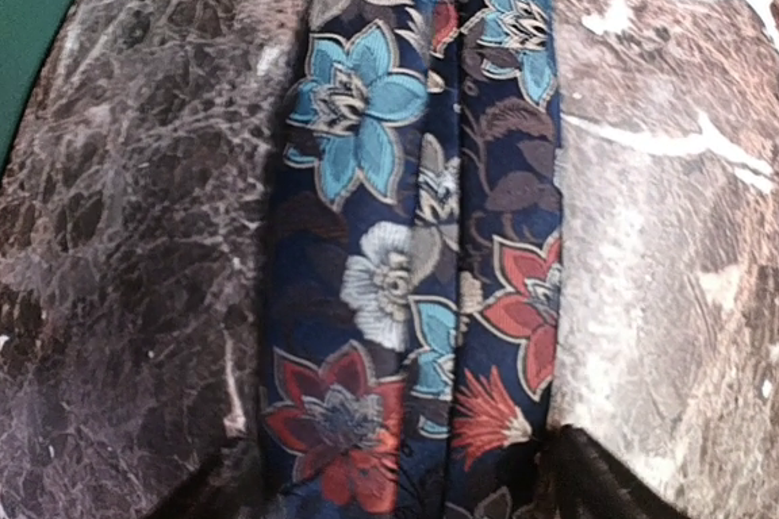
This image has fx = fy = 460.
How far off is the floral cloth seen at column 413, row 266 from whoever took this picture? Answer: 9.6 centimetres
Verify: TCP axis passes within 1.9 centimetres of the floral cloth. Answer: No
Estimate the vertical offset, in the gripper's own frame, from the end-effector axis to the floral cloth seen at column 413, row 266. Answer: 3.8 centimetres up
